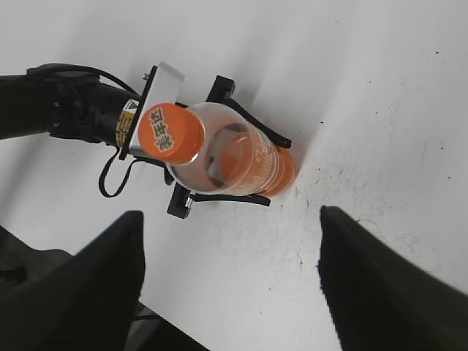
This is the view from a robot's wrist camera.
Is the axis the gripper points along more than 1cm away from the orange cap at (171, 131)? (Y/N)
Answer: Y
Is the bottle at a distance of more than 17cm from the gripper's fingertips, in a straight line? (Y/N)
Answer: N
